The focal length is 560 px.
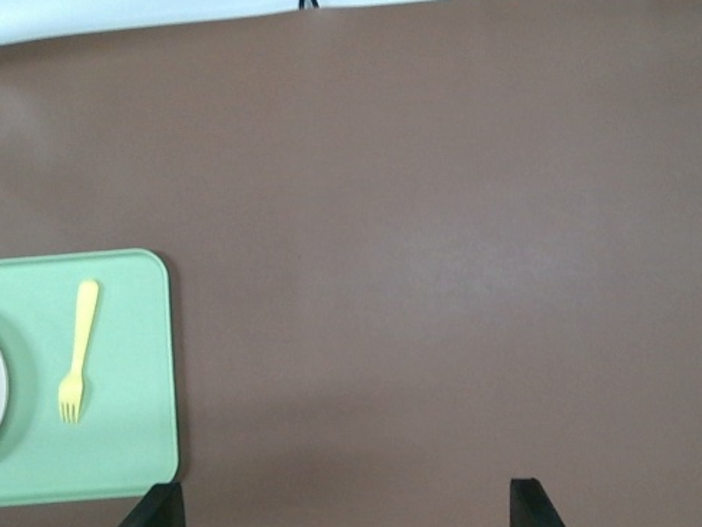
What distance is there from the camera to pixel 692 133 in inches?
23.75

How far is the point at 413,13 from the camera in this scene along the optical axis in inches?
25.23

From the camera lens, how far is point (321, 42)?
0.644 meters

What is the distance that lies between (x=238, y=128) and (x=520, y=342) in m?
0.396

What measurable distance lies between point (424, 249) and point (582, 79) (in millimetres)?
265

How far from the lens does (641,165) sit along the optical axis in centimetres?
60.4

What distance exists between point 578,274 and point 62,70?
0.629 meters

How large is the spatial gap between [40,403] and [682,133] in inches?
30.45

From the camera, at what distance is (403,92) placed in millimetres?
632

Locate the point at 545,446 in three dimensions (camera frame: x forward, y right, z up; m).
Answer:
(0.579, 0.210, -0.198)

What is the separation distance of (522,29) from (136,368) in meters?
0.576

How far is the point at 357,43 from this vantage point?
64.1cm

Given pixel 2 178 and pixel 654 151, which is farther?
pixel 2 178

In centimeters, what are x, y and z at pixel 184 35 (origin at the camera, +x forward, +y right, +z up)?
(65.7, -19.0, 26.1)

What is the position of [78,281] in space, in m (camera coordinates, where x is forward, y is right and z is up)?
(0.631, -0.302, -0.021)

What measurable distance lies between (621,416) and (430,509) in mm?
230

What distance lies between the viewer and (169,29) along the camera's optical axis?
2.162 feet

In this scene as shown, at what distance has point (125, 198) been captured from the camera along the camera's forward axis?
2.102 ft

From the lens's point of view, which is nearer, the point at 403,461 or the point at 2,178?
the point at 403,461

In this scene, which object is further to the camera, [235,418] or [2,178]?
[2,178]

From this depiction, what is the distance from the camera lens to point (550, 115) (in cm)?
61.7
